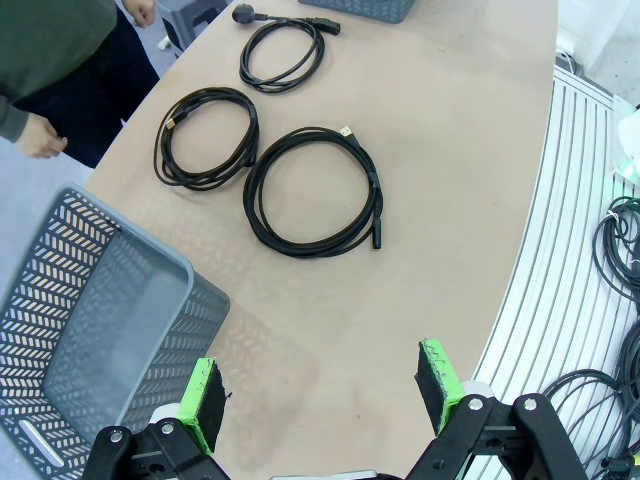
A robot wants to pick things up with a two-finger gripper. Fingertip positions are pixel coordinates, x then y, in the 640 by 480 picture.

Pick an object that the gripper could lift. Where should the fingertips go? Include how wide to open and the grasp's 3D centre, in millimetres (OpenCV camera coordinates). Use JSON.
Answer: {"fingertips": [[238, 208], [270, 200]], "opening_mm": 41, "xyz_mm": [-79, -49, 435]}

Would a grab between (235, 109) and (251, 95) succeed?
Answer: Yes

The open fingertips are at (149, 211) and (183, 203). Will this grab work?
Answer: No

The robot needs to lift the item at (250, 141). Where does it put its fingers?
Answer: [[153, 132], [182, 132]]

